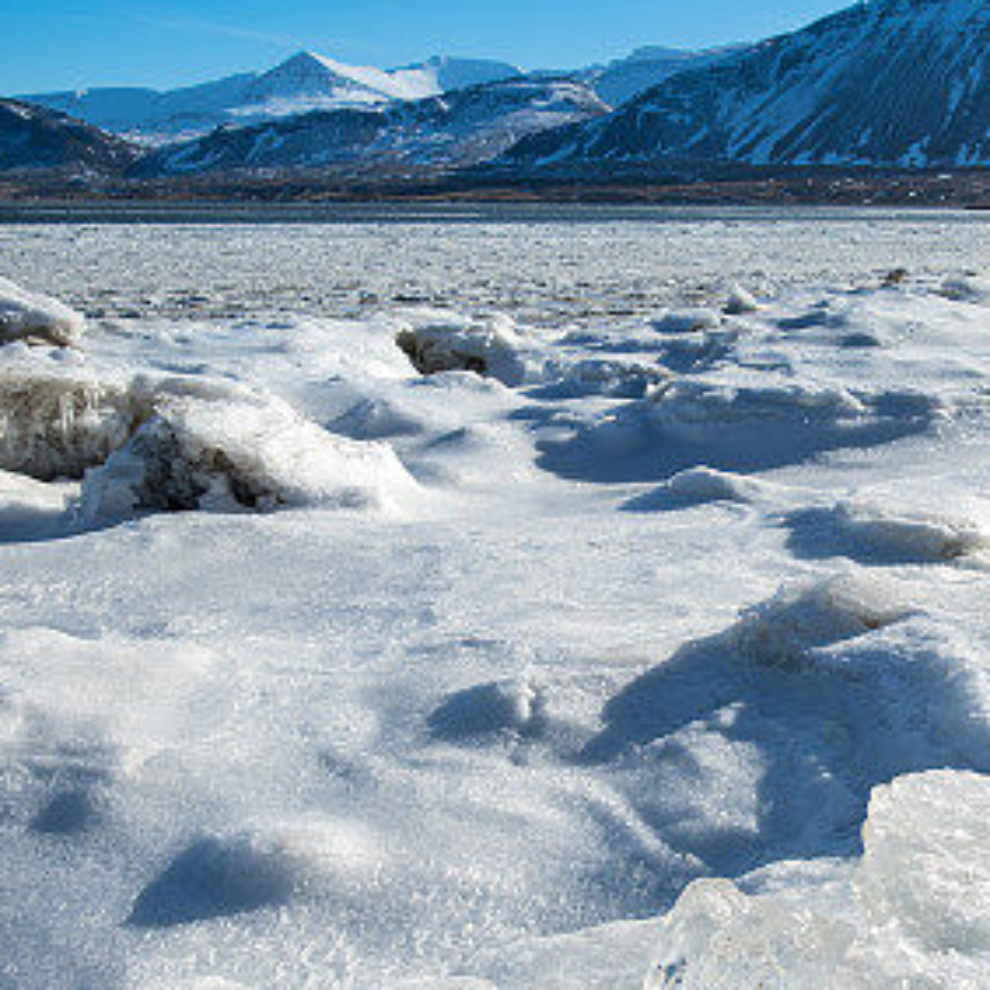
Operator: What's the end-to-end length of the ice formation at (239,460)? Reply in plain English.
Robot: 0.85 meters end to end.
